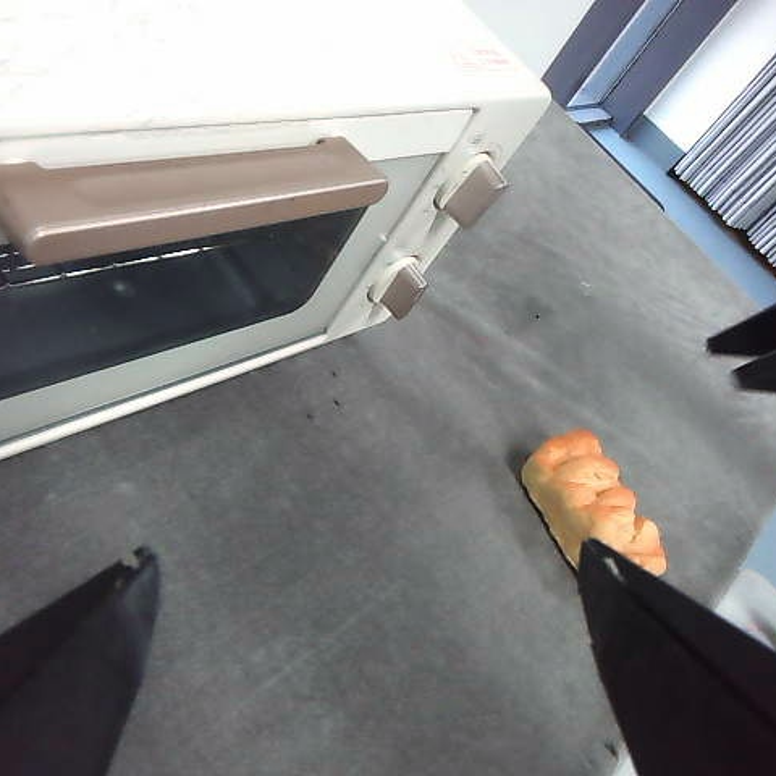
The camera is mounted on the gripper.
An arrow drawn on the photo from the golden-orange bread near (594, 503) to the oven near (167, 97) points which way horizontally, left or right?
[a] right
[b] left
Answer: b
If the camera fired its flash, would the golden-orange bread near (594, 503) catch more of that light than the oven near (167, 97)?
[a] yes
[b] no
Answer: b
Suppose a pointer is wrongly resting on the golden-orange bread near (594, 503) instead of the handle near (183, 194). To fix it, should it slide right or left in the picture?
[a] left
[b] right
Answer: a
Towing the handle near (183, 194) and the golden-orange bread near (594, 503) away from the lens together, is the golden-orange bread near (594, 503) the trailing one?
[a] no
[b] yes
Answer: a
If y increases upward from the bottom of the image, is the y of the handle near (183, 194) minus the y of the golden-orange bread near (594, 503) negative or positive?
[a] positive
[b] negative
Answer: a
